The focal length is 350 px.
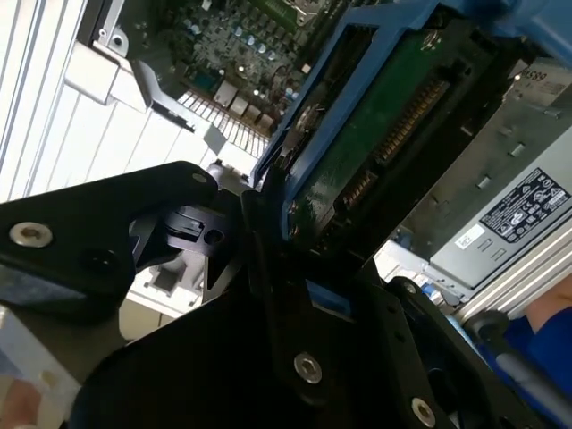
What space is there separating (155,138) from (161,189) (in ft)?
1.273

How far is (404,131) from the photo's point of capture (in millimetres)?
86

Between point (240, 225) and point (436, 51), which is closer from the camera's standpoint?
point (436, 51)

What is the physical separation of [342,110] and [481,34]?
0.134ft

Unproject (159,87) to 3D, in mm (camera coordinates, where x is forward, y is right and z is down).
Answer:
(265, -96, -99)

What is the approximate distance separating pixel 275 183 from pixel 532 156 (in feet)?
0.892

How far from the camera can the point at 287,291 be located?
8.0 centimetres

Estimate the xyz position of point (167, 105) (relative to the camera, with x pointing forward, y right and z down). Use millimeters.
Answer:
(273, -93, -88)

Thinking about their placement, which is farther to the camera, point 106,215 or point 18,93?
point 18,93

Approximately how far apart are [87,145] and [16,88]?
93mm

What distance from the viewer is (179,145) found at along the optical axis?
0.449 meters

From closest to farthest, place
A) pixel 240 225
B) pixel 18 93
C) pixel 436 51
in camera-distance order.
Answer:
pixel 436 51 < pixel 240 225 < pixel 18 93

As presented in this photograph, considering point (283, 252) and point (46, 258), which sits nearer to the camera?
point (46, 258)

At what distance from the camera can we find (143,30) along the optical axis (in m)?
0.311

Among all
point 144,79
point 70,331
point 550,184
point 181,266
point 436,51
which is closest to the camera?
point 70,331

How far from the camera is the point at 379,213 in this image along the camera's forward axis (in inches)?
3.72

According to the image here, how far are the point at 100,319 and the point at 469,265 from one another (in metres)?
0.356

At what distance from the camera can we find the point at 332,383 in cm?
6.4

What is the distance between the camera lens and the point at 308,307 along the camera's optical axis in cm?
7.9

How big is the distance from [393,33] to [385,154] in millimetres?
36

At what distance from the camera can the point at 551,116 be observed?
0.300 m

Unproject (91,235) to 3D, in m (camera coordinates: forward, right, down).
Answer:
(0.069, -0.039, 0.004)

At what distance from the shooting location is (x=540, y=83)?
333 mm
